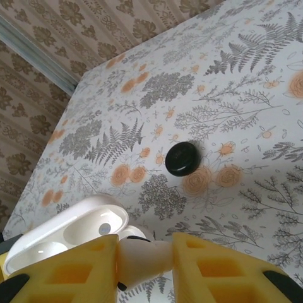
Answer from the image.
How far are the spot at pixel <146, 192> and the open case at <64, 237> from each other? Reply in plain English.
26 cm
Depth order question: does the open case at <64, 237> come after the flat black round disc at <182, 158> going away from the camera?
no
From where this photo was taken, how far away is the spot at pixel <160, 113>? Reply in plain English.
Roughly 43 cm.
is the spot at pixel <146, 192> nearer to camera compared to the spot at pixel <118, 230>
no
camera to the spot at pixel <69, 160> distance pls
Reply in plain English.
It's about 55 cm away.
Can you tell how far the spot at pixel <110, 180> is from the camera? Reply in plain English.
42 cm or so.
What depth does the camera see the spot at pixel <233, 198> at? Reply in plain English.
Close to 27 cm.
